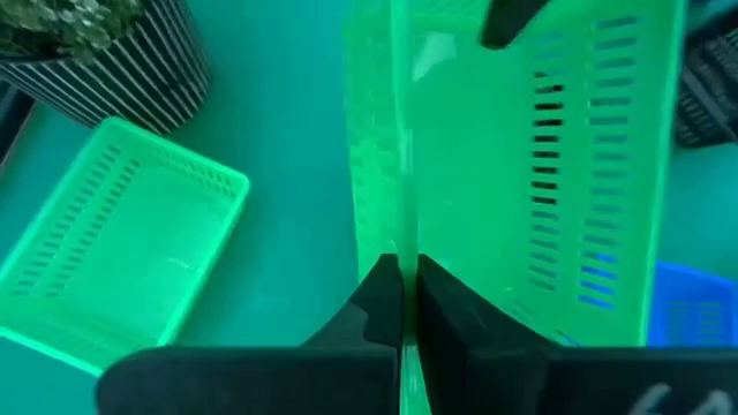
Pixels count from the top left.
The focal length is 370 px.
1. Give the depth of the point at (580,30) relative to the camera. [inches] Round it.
About 6 in
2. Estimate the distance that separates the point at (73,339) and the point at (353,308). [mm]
About 264 mm
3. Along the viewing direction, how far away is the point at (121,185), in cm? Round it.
About 29 cm
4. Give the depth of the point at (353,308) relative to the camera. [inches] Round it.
About 3 in
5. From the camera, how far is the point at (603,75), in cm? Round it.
About 16 cm
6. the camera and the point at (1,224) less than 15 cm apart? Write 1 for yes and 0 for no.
0
